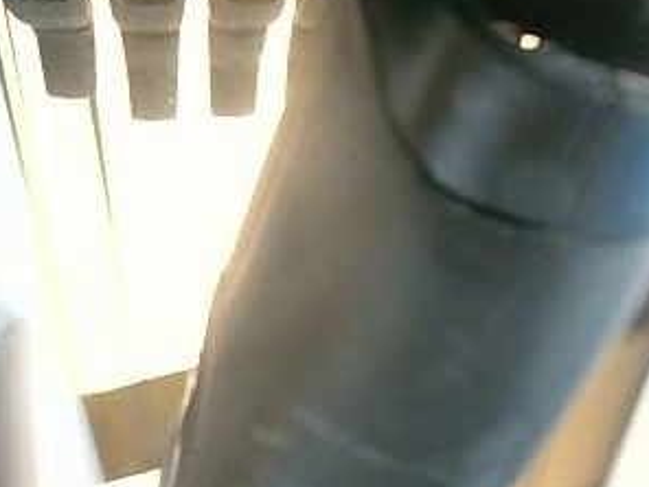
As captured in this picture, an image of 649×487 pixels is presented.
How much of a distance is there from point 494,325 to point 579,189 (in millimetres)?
14

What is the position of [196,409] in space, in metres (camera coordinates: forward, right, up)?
(0.081, -0.016, -0.020)

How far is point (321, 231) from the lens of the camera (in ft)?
0.199

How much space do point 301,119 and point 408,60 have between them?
0.49 inches

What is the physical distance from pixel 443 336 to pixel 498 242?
10mm

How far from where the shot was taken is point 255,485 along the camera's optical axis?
2.99 inches

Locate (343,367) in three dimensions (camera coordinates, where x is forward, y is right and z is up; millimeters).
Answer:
(65, 1, -11)

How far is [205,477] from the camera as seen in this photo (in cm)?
8.1

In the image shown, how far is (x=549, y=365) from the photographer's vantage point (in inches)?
2.51

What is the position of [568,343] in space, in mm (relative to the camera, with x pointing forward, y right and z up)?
(63, 21, -8)

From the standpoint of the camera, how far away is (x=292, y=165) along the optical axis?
62 millimetres

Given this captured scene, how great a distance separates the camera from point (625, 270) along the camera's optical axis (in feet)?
0.196

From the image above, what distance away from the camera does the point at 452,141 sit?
0.052 meters

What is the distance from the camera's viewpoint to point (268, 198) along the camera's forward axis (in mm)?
66

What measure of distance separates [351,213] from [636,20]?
27 mm

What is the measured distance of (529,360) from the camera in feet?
0.206
